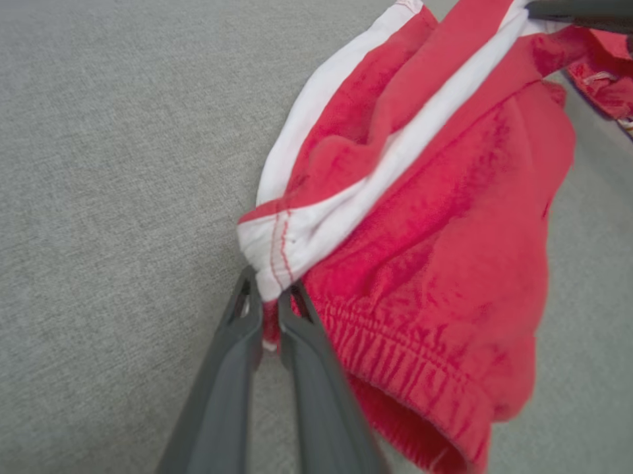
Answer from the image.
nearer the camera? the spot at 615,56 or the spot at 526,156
the spot at 526,156
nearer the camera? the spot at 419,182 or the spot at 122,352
the spot at 122,352
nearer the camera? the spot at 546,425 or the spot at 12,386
the spot at 12,386
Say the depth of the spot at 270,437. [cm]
10.9 cm
